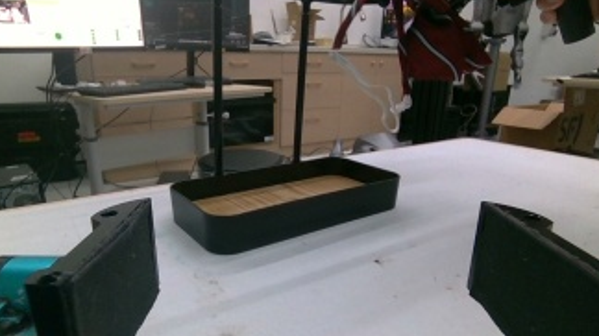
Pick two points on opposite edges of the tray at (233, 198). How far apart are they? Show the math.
Actual size ~ 19.6 cm
Edges: (176, 222), (395, 186)
Size in the image = sqrt((395 - 176)**2 + (222 - 186)**2) = 222 px
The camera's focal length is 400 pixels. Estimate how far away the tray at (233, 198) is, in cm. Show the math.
Depth = focal length * actual size / size in the image = 400 * 19.6 / 222 = 35.3 cm
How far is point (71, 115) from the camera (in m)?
2.431
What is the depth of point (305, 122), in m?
3.130
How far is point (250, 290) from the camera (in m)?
0.246
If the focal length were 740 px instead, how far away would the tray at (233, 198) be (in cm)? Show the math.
Depth = focal length * actual size / size in the image = 740 * 19.6 / 222 = 65.3 cm
